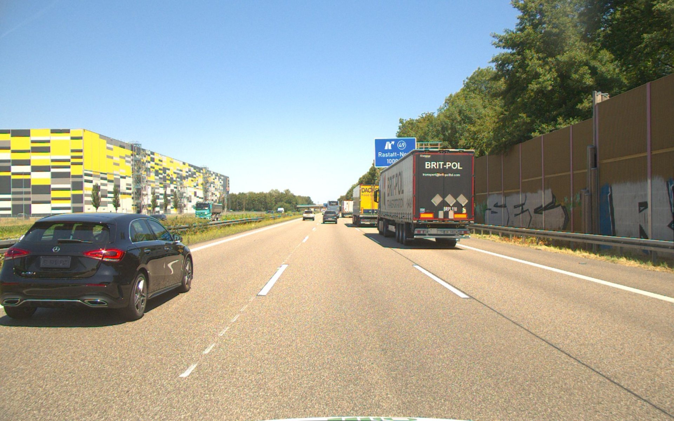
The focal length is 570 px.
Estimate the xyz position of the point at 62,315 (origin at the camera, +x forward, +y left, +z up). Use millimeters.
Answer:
(5480, 2707, -997)

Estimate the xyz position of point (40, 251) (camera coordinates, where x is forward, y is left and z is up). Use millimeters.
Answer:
(5504, 2929, -410)

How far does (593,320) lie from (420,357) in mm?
3594

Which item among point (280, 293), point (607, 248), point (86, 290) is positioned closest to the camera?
point (86, 290)

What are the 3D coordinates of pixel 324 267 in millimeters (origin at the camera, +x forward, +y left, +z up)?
(15606, 506, -1595)

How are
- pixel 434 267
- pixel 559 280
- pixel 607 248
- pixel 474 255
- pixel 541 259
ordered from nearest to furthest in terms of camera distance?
1. pixel 559 280
2. pixel 434 267
3. pixel 541 259
4. pixel 474 255
5. pixel 607 248

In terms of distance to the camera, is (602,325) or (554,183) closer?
(602,325)

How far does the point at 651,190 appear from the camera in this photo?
2040 cm

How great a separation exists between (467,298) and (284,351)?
494cm

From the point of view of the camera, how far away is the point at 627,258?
18598mm

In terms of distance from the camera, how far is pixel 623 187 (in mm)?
22430

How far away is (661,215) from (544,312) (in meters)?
13.8

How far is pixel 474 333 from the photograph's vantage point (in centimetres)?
726

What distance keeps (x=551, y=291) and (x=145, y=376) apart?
27.3 ft

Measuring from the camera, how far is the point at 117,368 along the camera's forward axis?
5494 mm

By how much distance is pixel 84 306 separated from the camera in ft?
20.0

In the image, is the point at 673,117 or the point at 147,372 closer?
the point at 147,372

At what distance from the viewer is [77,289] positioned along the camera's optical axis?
6.14 m

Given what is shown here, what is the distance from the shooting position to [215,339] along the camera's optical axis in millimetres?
6828

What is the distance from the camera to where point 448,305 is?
9.37 m

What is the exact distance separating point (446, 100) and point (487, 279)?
65551 mm

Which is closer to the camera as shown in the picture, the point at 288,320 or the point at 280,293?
the point at 288,320

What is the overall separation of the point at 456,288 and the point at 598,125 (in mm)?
16261
